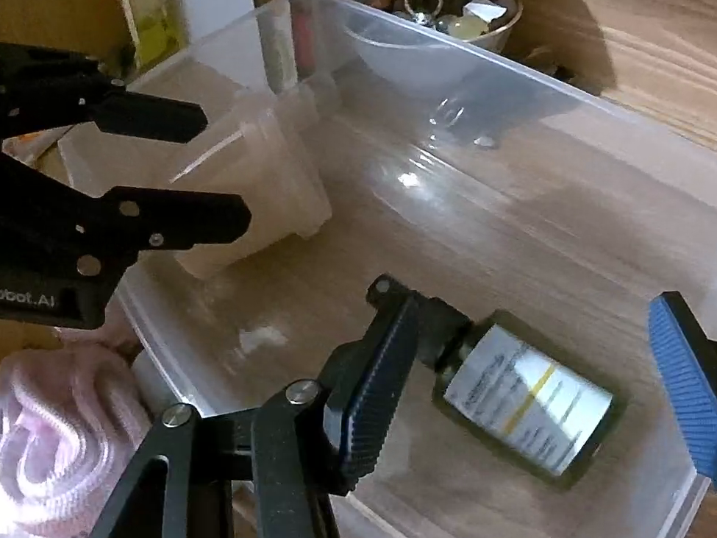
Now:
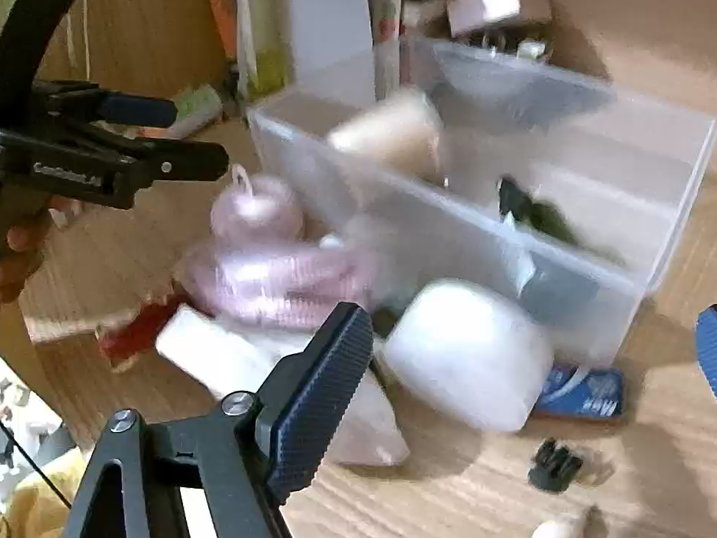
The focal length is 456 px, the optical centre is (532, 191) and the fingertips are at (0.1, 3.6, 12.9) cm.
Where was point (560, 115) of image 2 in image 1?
[520, 119]
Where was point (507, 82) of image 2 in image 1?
[438, 68]
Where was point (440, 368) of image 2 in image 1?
out of view
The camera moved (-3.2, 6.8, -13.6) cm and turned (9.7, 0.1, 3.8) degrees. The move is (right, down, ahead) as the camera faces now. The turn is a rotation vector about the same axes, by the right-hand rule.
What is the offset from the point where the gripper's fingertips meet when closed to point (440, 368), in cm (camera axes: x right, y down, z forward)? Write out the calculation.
Same point in image 1: out of view, so can't triangulate
Depth ≈ 15.3 cm
Right of the camera ≈ -3.3 cm
Down from the camera ≈ 6.4 cm
From the fingertips = (right, down, depth) − fingertips = (-3.3, 6.4, 15.3) − (0.1, 3.6, 12.9) = (-3.4, 2.8, 2.4) cm
Would closing now pinch that exact spot? no
